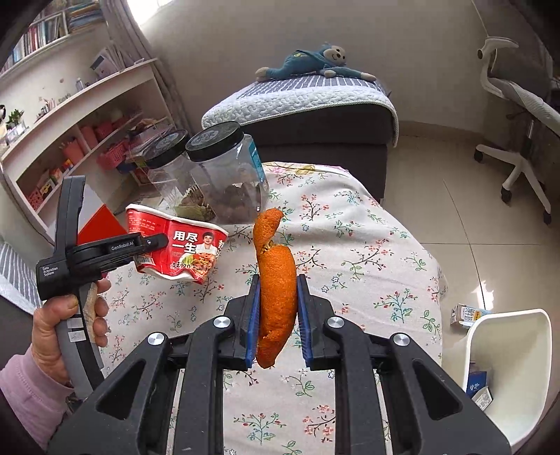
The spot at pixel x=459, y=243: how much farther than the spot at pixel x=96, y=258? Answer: It's 377 mm farther away.
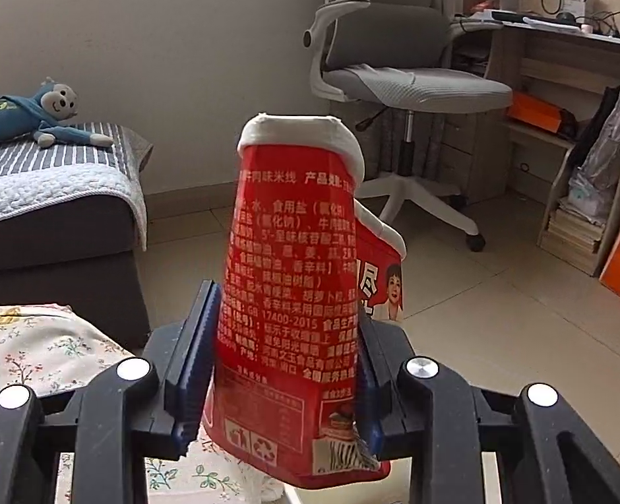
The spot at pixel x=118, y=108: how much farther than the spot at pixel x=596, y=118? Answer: It's 159 mm farther away.
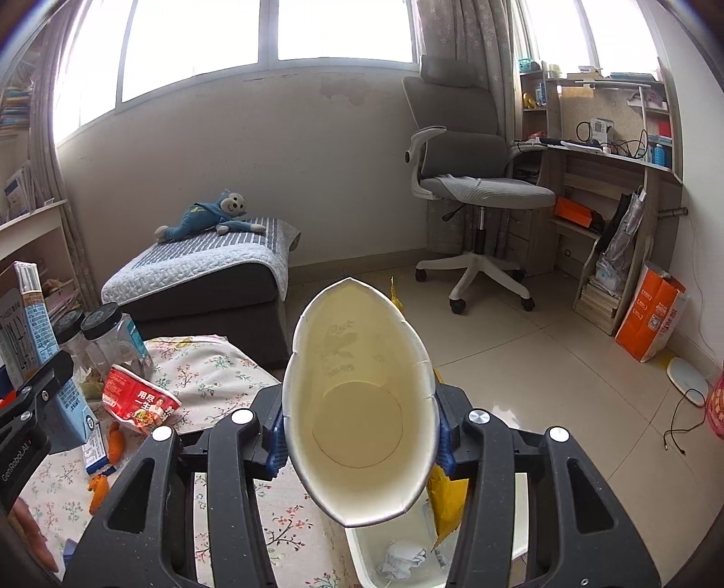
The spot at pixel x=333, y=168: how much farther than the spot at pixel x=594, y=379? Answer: It's 535 mm farther away.
